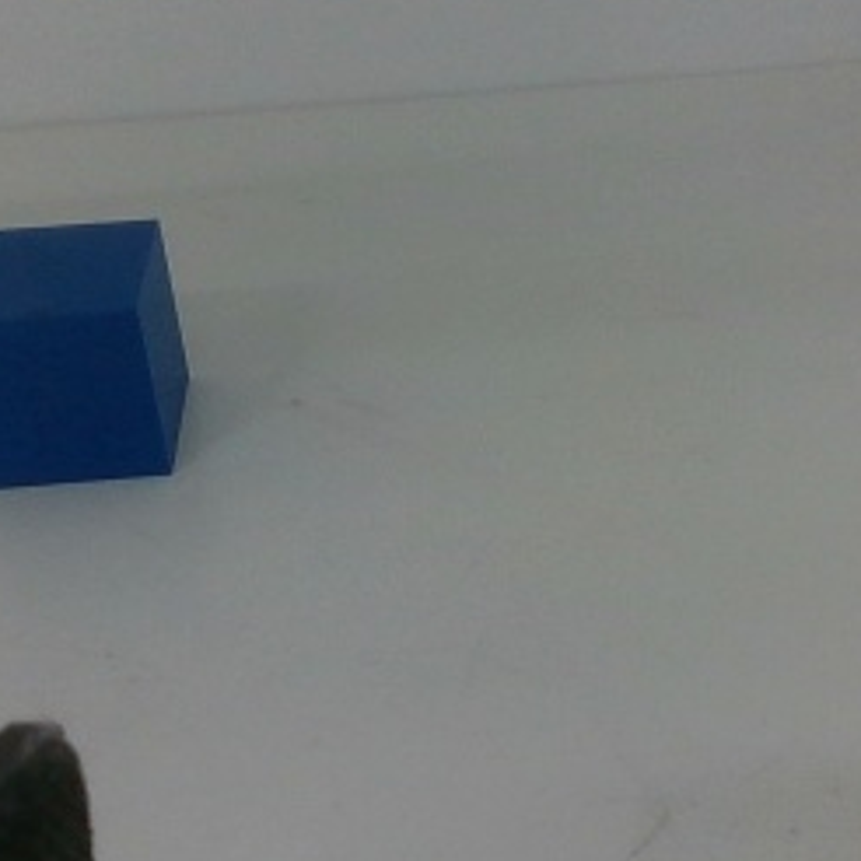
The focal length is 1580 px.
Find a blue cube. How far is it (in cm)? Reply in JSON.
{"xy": [61, 358], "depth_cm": 39.3}
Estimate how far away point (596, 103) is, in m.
0.62
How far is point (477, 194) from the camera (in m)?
0.55
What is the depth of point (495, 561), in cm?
37.7
